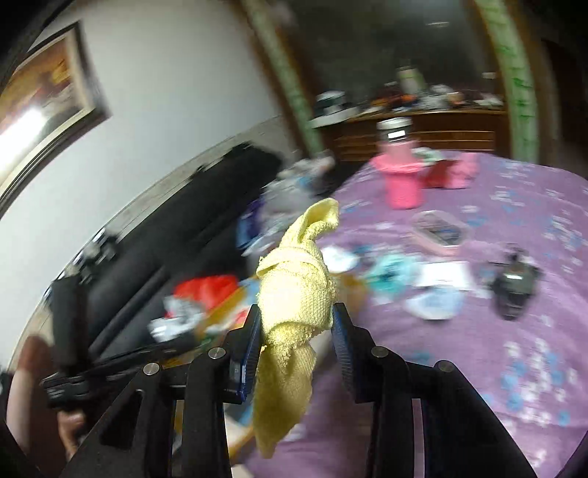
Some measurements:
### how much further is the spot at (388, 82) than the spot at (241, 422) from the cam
823 millimetres

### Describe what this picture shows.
A black gripper holds a bunched yellow cloth in a room with a cluttered table under a purple floral cover, a black sofa and a framed picture on the wall.

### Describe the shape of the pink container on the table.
It is a round, cup-like container.

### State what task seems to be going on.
The gripper seems to be picking up or moving a yellow cloth over a cluttered area beside a table.

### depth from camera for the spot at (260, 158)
1381 millimetres

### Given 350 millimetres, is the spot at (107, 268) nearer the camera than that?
no

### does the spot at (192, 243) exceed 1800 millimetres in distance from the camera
no

